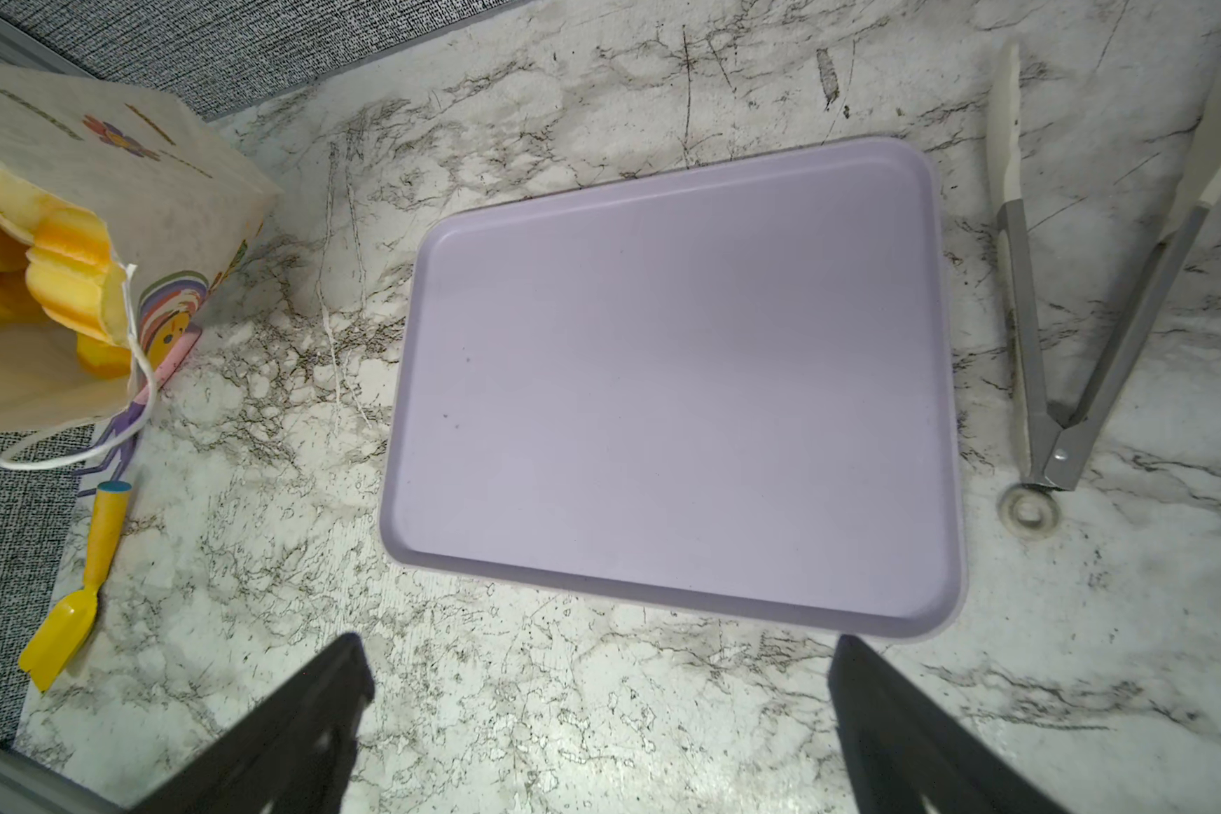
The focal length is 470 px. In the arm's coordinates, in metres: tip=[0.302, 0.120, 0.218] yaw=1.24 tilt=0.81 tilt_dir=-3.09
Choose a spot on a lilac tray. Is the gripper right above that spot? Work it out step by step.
Lilac tray: pixel (675, 408)
Going straight down, the gripper lands at: (723, 577)
Gap right in the picture ≈ -0.023 m
Gap up in the picture ≈ 0.099 m
Picture right, in the arm's axes = (cos(yaw), sin(yaw)) = (cos(1.24), sin(1.24)) = (0.325, 0.946)
Picture up, in the arm's axes = (-sin(yaw), cos(yaw)) = (-0.946, 0.325)
Move = gap right × picture right + gap up × picture up = -0.023 × (0.325, 0.946) + 0.099 × (-0.946, 0.325) = (-0.101, 0.010) m
Target = tip + move = (0.302, 0.120) + (-0.101, 0.010) = (0.201, 0.130) m
Length of the move = √((-0.101)² + 0.010²) = 0.101 m
Lined up (within 0.02 m)? 0.101 ≥ 0.02, so no
